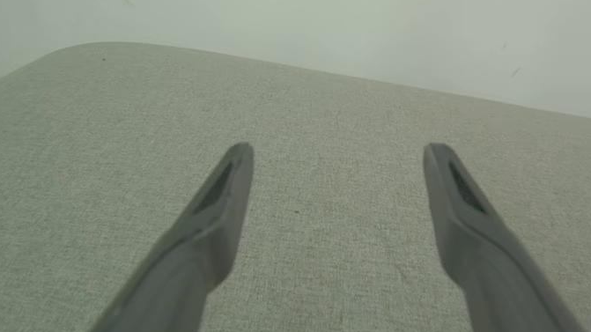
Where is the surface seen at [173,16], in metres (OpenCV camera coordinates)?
(-0.168, -0.205, 0.583)

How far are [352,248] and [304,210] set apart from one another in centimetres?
3.9

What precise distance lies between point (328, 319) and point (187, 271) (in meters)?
0.160

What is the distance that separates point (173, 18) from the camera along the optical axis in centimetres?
58.4

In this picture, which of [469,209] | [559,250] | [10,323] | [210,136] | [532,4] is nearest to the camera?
[469,209]

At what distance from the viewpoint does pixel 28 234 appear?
0.247 m

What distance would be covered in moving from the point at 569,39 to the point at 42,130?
0.641m

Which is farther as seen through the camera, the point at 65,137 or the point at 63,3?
the point at 63,3

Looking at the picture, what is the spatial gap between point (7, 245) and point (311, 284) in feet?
0.528

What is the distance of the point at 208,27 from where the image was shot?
58.9cm

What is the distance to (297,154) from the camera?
1.046 ft

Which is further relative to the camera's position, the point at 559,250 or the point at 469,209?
the point at 559,250

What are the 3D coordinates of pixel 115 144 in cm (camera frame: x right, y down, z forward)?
(-12.6, -1.6, 31.3)

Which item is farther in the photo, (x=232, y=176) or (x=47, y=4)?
(x=47, y=4)

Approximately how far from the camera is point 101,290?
225 millimetres

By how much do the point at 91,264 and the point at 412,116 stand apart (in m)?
0.279

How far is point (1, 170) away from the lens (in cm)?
28.7

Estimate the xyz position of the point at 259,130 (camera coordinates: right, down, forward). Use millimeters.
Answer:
(-28, -28, 340)

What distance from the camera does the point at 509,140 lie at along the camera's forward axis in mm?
375

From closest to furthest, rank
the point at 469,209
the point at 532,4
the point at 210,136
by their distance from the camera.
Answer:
the point at 469,209 < the point at 210,136 < the point at 532,4

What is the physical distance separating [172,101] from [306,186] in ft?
0.494

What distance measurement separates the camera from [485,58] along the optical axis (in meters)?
0.591

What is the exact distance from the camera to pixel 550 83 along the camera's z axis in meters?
0.606
